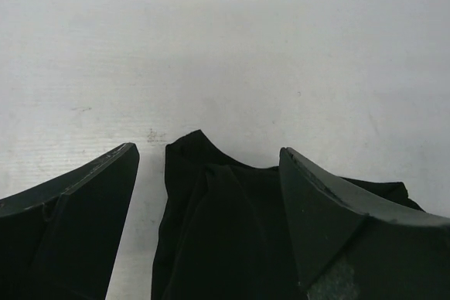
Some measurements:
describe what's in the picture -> Two dark gripper fingers reach in from the bottom of the frame, with a piece of black cloth between and behind them on a pale grey surface.
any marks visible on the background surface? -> small faint dark smudges
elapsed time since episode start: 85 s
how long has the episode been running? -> It's been running for 85 s.
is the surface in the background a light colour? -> yes, it's pale grey
